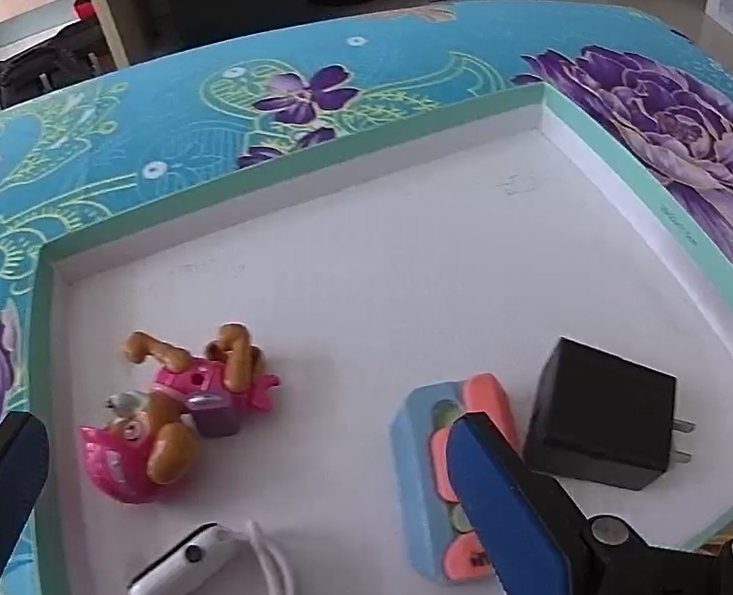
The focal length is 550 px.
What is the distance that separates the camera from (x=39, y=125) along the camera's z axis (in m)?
0.337

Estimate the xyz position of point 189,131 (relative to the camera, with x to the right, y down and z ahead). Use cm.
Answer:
(-10.9, -10.5, 32.0)

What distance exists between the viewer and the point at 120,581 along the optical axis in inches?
6.65

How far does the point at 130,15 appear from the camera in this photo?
99.7 cm

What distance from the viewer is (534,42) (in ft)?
1.184

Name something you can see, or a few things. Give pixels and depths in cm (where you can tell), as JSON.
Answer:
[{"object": "pink pup toy", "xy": [175, 424], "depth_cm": 17.4}, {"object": "white smartwatch", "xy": [211, 585]}, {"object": "blue-and-orange toy knife", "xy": [425, 460], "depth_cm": 17.7}, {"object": "black charger", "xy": [600, 424], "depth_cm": 17.2}, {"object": "white tray", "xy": [720, 281]}]

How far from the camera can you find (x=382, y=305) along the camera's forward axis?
239mm

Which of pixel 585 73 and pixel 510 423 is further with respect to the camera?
pixel 585 73

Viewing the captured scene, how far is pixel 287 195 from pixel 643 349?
18.7cm

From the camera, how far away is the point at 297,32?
0.381 metres

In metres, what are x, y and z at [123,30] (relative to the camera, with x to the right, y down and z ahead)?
(-0.453, -0.525, 0.899)

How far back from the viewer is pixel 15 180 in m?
0.306

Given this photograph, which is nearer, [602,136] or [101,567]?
[101,567]

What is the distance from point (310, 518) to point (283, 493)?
0.047ft

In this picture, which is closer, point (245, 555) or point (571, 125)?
point (245, 555)

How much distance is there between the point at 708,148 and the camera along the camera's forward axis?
0.290 metres

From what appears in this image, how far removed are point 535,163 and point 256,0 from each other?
109.1 cm
